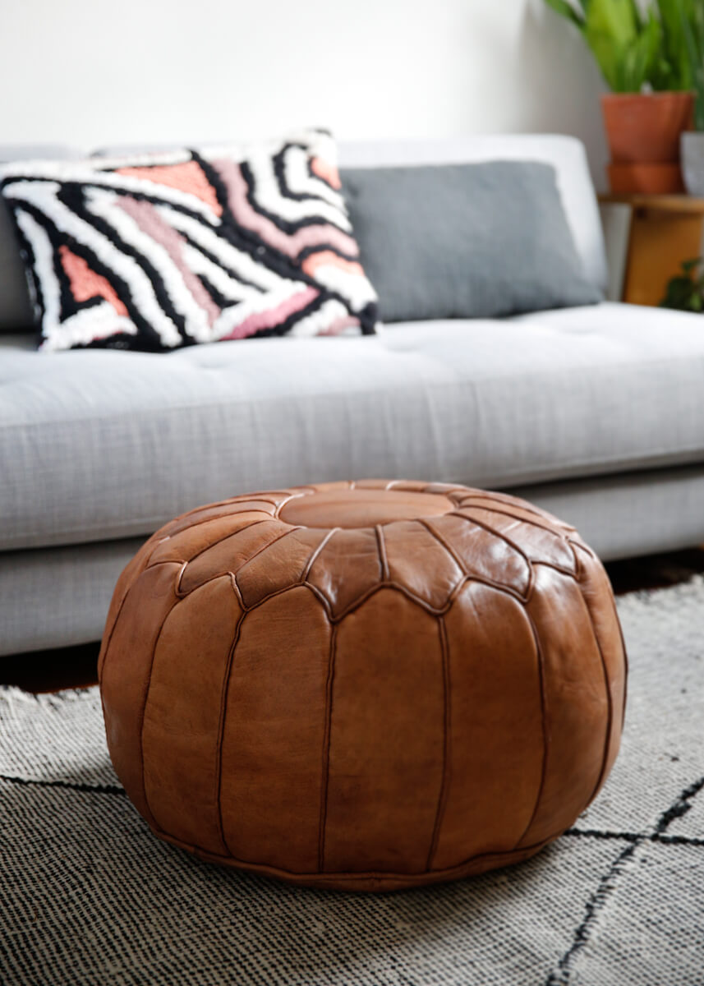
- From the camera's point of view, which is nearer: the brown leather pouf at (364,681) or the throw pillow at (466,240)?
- The brown leather pouf.
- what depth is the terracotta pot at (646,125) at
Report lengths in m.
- Roughly 3.27 m.
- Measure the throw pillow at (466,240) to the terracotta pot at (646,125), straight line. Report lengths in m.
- Roughly 0.75 m.
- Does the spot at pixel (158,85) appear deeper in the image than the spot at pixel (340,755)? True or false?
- True.
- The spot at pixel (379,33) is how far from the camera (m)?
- Roughly 3.19 m.
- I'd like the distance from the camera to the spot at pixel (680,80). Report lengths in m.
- Roughly 3.33 m.
